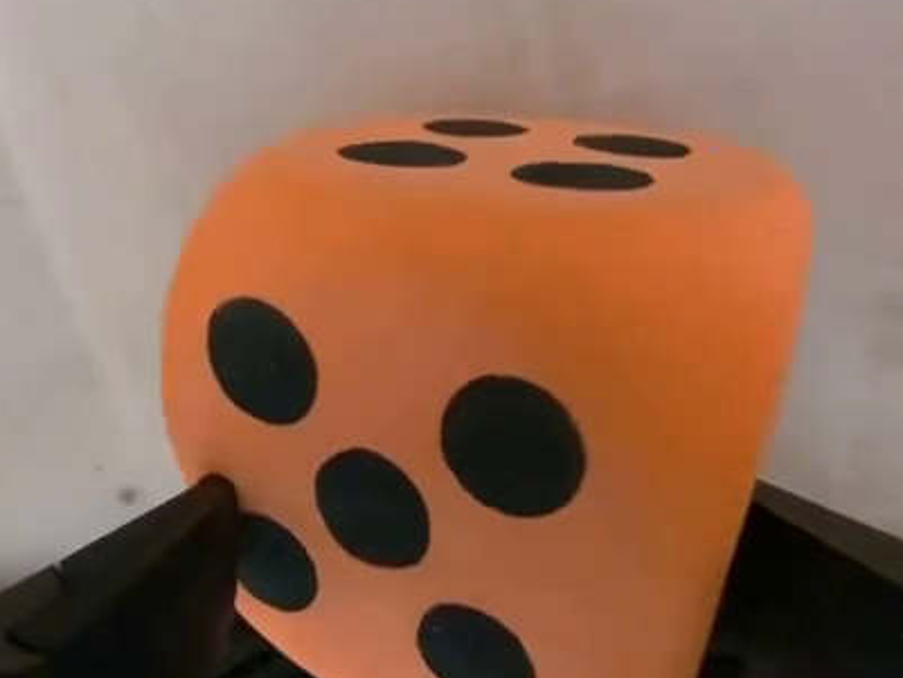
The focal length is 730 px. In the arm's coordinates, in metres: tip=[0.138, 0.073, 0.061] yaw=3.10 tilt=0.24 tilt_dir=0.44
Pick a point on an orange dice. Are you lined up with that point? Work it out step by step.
Orange dice: at (483, 305)
Where the gripper would land: (469, 499)
Offset right in the image ≈ 0.001 m
Offset up in the image ≈ 0.039 m
Image right, in the arm's axes = (cos(yaw), sin(yaw)) = (cos(3.10), sin(3.10)) = (-0.999, 0.042)
Image up, in the arm's axes = (-sin(yaw), cos(yaw)) = (-0.042, -0.999)
Move = offset right · image right + offset up · image up = 0.001 · (-0.999, 0.042) + 0.039 · (-0.042, -0.999) = (-0.003, -0.039) m
New position = tip + move = (0.138, 0.073) + (-0.003, -0.039) = (0.135, 0.034) m
Length of the move = √((-0.003)² + (-0.039)²) = 0.039 m
Lined up (within 0.02 m)? 0.039 ≥ 0.02, so no
